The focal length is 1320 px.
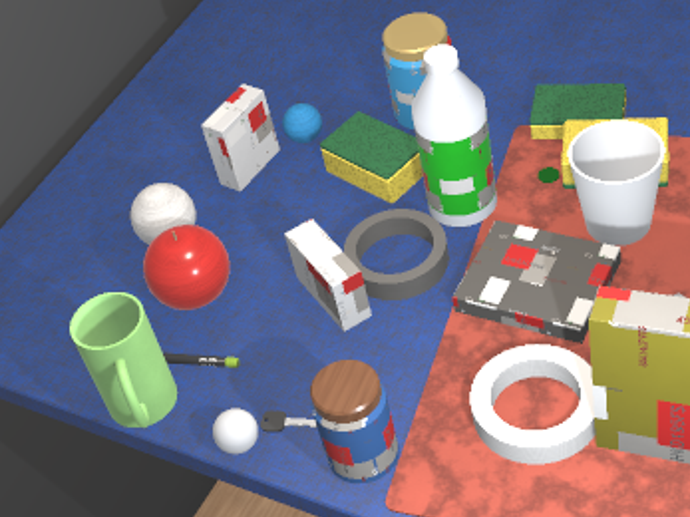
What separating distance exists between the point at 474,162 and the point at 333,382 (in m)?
0.297

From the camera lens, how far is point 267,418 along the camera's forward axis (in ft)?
3.879

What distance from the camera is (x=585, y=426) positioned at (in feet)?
3.574

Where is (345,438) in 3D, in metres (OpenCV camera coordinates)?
(0.000, 0.145, 1.064)

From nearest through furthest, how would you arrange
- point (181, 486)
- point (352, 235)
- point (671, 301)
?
point (671, 301) → point (352, 235) → point (181, 486)

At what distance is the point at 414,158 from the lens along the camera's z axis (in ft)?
4.410

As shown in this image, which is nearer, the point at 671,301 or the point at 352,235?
the point at 671,301

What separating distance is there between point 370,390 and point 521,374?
17.0 centimetres

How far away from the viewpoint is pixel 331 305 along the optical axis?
4.047 feet

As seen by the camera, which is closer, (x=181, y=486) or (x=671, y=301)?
(x=671, y=301)

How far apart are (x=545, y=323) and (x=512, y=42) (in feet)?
1.431

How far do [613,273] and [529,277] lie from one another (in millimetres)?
77

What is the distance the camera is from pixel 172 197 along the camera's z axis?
52.08 inches

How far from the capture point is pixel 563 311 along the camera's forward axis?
118.3 cm

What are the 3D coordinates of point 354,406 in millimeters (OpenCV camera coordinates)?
(8, 118, 1047)

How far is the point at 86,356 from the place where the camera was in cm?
114.1

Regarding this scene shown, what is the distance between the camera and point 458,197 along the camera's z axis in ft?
4.197
